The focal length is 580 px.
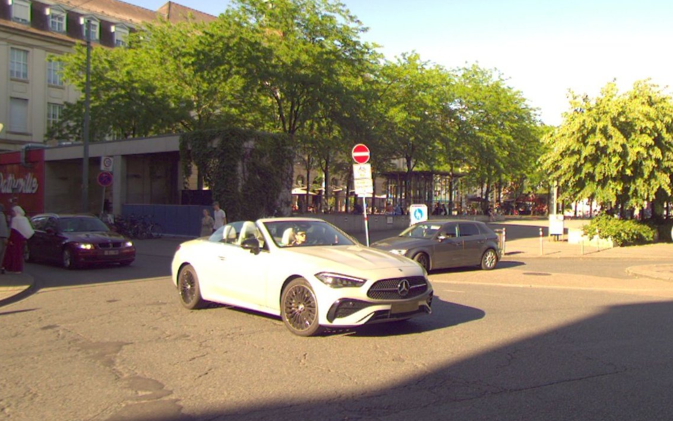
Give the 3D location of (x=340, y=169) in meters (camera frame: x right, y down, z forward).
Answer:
(0.58, -5.10, 75.03)

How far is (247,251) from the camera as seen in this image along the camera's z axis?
7.88 m

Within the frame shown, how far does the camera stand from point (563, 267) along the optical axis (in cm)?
1560

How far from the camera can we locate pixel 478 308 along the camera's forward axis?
871 cm

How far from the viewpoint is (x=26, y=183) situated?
131 ft

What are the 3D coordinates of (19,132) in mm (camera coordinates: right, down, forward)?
(-30169, -7145, 57027)

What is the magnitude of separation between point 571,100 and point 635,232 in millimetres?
6665

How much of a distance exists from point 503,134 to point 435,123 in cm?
1025

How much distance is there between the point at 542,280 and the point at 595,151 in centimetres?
1409

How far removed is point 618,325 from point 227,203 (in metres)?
20.9

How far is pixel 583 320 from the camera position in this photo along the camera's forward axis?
8000 millimetres

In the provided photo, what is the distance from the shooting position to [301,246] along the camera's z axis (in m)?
7.61

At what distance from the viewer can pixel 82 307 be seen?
933cm

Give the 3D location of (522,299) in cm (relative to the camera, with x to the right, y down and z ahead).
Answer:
(320, 147, 994)

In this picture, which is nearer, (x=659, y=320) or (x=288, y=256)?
(x=288, y=256)

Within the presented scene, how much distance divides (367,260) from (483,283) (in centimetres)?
627

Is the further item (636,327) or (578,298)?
(578,298)

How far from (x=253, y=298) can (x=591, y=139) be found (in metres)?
21.8

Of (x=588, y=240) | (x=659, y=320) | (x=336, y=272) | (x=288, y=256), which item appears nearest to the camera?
(x=336, y=272)

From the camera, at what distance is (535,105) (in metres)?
56.2

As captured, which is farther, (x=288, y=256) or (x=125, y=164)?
(x=125, y=164)

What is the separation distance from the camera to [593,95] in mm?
25088

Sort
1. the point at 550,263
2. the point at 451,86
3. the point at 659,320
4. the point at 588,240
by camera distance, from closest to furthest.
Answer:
the point at 659,320 < the point at 550,263 < the point at 588,240 < the point at 451,86
